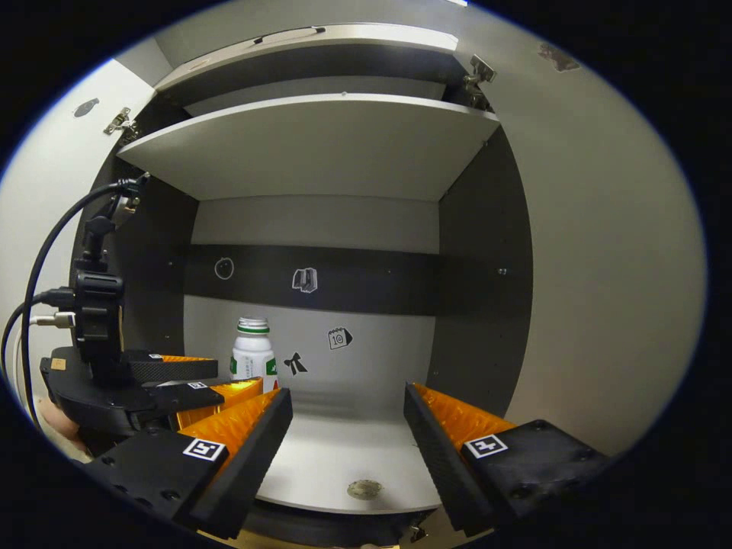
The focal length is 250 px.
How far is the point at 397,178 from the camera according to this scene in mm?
341

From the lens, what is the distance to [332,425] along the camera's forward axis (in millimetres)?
328

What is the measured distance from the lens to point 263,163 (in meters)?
0.293

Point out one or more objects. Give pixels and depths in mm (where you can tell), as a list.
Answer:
- bottle (252,352): 236 mm
- small round disc (364,488)

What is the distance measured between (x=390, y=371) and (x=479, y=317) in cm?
21.7

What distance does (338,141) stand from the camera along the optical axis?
0.813 feet

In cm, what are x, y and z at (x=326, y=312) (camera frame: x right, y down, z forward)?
(-6.3, 7.0, 38.8)

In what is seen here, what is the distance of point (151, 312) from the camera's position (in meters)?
0.295

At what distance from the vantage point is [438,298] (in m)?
0.388

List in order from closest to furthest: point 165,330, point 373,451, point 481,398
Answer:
point 481,398 → point 373,451 → point 165,330

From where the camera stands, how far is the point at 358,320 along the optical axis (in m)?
0.388

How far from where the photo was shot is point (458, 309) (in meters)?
0.295

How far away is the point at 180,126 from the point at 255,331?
0.295 metres

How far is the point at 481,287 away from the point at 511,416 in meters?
0.151

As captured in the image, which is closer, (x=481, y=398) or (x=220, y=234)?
(x=481, y=398)

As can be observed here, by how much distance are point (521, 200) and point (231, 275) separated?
0.439 metres

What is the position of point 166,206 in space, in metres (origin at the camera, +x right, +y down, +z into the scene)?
(-0.354, -0.145, 0.315)

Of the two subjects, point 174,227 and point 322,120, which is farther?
point 174,227
